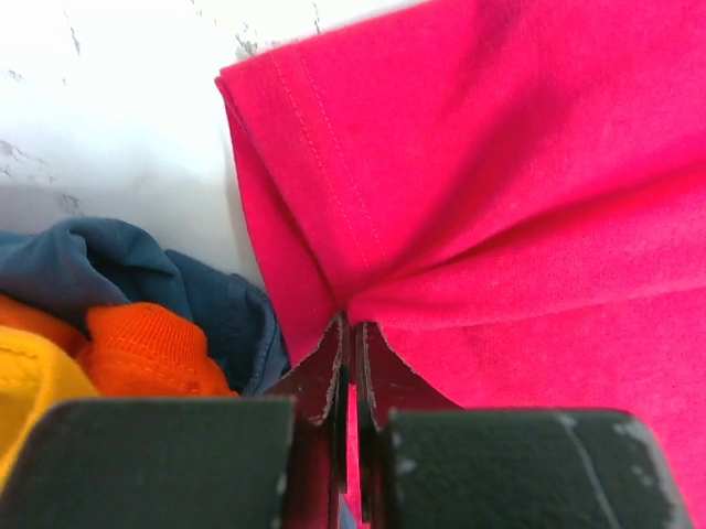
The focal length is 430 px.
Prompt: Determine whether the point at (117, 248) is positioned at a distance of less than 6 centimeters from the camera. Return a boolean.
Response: false

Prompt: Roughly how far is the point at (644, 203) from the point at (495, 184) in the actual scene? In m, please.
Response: around 0.045 meters

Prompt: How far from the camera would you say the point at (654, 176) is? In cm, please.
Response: around 13.2 centimeters

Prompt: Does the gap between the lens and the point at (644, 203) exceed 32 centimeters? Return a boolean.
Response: false

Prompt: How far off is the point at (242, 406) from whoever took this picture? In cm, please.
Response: around 3.4 centimeters

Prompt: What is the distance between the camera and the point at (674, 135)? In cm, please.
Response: around 12.8 centimeters

